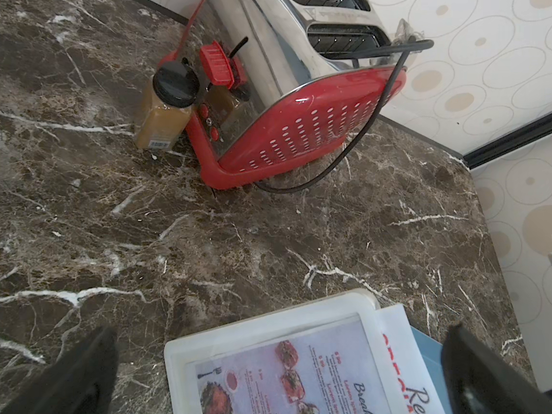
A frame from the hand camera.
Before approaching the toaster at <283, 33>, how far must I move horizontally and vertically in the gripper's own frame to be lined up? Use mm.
6 mm to the right, then 51 mm up
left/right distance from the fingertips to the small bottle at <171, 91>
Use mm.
100 mm to the left
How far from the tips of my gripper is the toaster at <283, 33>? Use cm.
approximately 26.3 cm
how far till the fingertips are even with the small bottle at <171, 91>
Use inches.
approximately 9.4 in
